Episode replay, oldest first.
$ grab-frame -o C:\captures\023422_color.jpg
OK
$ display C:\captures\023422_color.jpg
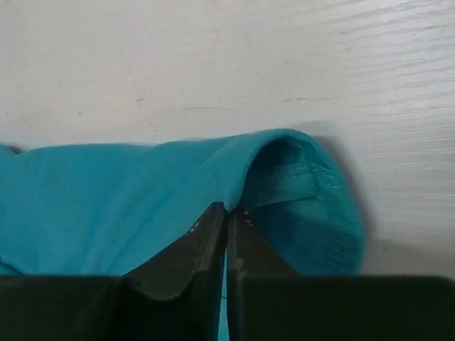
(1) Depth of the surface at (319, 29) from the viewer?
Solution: Approx. 5.4in
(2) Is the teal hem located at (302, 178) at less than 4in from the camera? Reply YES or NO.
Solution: NO
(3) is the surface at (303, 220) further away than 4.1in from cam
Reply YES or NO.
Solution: YES
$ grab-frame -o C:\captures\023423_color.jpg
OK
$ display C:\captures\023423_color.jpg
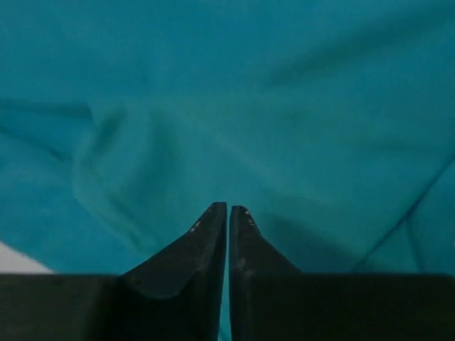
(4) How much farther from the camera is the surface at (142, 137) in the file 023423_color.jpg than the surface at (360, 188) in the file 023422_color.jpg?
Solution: 3.6in
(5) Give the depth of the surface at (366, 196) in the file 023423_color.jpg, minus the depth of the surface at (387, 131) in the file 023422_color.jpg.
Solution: 1.2in
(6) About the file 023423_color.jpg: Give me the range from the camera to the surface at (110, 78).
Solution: Approx. 9.6in
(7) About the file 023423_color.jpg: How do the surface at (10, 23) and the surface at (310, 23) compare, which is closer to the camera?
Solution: The surface at (310, 23)
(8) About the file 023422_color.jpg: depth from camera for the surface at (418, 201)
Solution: Approx. 5.0in
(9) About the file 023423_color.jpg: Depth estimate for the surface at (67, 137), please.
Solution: Approx. 10.9in
